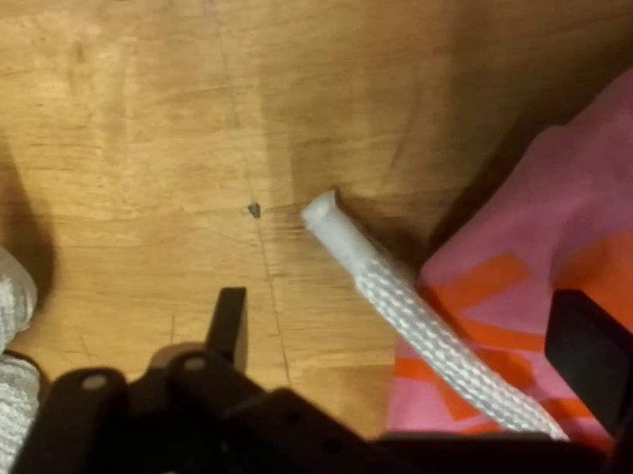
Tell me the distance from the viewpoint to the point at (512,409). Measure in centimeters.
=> 20.5 centimeters
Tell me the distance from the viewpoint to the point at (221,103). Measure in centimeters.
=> 19.4 centimeters
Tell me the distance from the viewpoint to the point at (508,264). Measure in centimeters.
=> 18.4 centimeters
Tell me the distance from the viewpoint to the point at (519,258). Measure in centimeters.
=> 18.3 centimeters
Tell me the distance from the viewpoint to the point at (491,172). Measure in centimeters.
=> 19.8 centimeters
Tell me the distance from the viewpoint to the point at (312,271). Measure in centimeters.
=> 22.2 centimeters
